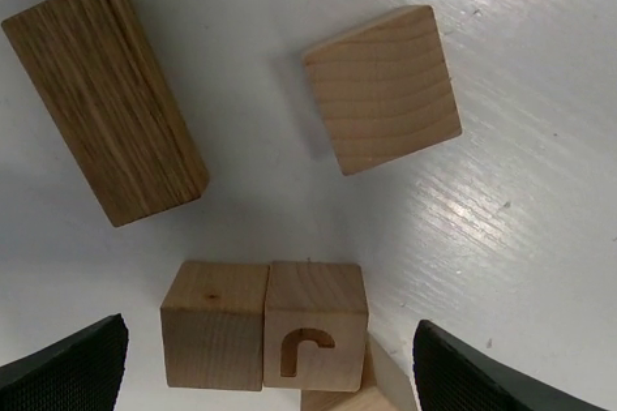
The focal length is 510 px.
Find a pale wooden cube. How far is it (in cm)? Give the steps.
Position in the image: (317, 303)
Edge pixels: (313, 388), (318, 262)
Span in the image = sqrt((318 - 313)^2 + (388 - 262)^2) = 126 px
True span: about 4.0 cm
Distance = focal length * true span / span in the image = 510 * 4.0 / 126 = 16.2 cm
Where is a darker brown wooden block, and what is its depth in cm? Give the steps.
Position in the image: (82, 48)
Edge pixels: (59, 127), (164, 79)
Span in the image = sqrt((164 - 59)^2 + (127 - 79)^2) = 115 px
True span: about 3.1 cm
Distance = focal length * true span / span in the image = 510 * 3.1 / 115 = 13.7 cm
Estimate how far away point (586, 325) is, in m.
0.177
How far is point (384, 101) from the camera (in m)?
0.117
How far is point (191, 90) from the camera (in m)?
0.145
